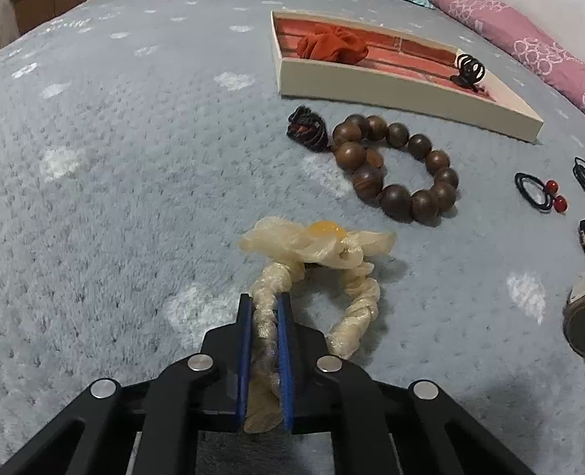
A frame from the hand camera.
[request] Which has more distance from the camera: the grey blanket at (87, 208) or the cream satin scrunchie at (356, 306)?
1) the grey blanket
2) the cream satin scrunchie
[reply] 1) the grey blanket
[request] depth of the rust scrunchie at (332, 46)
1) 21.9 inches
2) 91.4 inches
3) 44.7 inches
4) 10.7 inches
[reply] 4) 10.7 inches
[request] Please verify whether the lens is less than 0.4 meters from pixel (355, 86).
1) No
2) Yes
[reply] 2) Yes
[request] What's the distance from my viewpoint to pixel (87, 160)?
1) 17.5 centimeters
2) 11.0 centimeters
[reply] 1) 17.5 centimeters
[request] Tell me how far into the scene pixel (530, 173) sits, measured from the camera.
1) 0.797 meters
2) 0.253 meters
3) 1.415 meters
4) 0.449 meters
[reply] 2) 0.253 meters
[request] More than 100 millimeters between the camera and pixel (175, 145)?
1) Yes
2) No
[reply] 1) Yes
